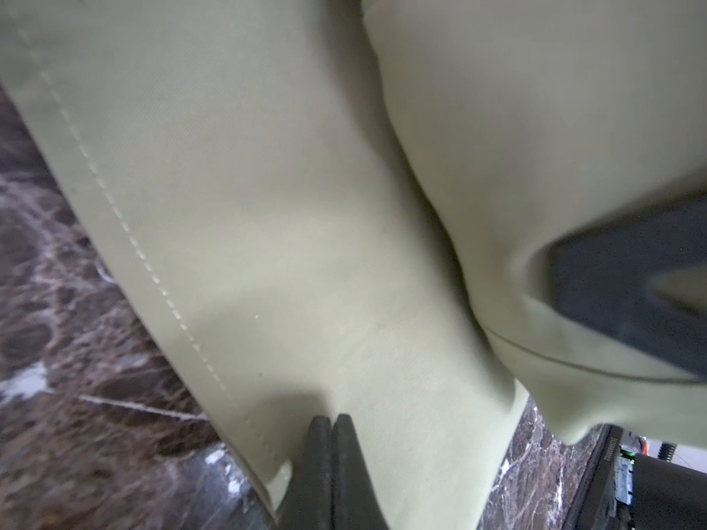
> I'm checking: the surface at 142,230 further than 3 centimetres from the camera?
yes
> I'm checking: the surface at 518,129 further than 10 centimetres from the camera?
no
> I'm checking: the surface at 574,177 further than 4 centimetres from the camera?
yes
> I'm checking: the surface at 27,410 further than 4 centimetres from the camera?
yes
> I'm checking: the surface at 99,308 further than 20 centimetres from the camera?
no
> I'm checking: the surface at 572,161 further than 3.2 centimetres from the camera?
yes
